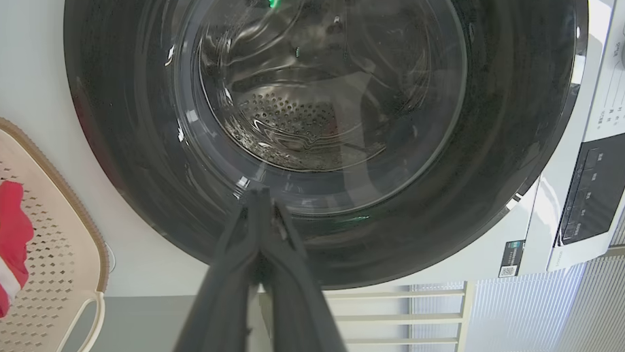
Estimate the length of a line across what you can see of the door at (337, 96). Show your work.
Physical size ≈ 44.5 cm
Opposite edges: (72, 96), (574, 96)
Size in the image = 574 − 72 = 502 px
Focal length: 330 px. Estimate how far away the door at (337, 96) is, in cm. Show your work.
Distance from the camera = focal length × physical size ÷ size in the image = 330 × 44.5 ÷ 502 = 29.3 cm
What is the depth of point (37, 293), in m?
0.43
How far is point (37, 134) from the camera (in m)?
0.39
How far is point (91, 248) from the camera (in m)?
0.45
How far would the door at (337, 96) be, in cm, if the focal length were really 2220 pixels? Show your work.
Distance from the camera = focal length × physical size ÷ size in the image = 2220 × 44.5 ÷ 502 = 196.8 cm
